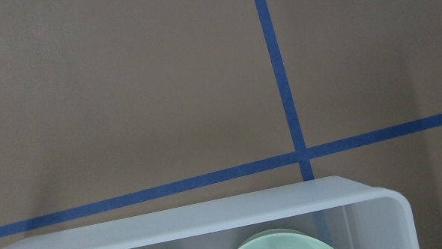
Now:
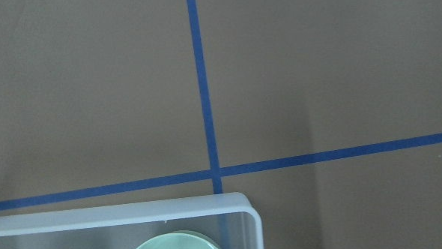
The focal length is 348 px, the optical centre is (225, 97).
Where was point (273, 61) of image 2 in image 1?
[358, 10]
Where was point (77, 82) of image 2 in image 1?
[119, 61]
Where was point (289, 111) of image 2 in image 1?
[385, 70]
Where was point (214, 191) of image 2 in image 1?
[303, 177]
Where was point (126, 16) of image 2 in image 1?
out of view
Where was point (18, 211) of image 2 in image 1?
[65, 226]
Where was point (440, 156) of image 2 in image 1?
out of view
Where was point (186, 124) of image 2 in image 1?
[260, 99]
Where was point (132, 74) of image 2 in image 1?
[186, 45]
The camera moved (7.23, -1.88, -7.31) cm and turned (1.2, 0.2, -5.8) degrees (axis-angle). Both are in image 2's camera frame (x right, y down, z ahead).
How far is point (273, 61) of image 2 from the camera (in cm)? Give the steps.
In image 1: (358, 10)
Lens distortion: small
Corrected for the turn = (358, 10) rotated by (-1.2, -0.2, 5.8) degrees = (364, 32)
Shift in x = 364 - 273 = 91 px
Pixels from centre = 364 - 225 = 139 px
Depth = (focal length * move right - pixels from centre * move ahead) / shift = (348 * 7.23 - 139 * (-7.31)) / 91 = (2516.04 - (-1016.09)) / 91 = 3532.13 / 91 = 38.8 cm
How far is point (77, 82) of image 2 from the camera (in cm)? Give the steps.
In image 1: (119, 61)
Lens distortion: small
Corrected for the turn = (119, 61) rotated by (-1.2, -0.2, 5.8) degrees = (122, 58)
Shift in x = 122 - 77 = 45 px
Pixels from centre = 122 - 225 = -103 px
Depth = (focal length * move right - pixels from centre * move ahead) / shift = (348 * 7.23 - (-103) * (-7.31)) / 45 = (2516.04 - 752.93) / 45 = 1763.11 / 45 = 39.2 cm
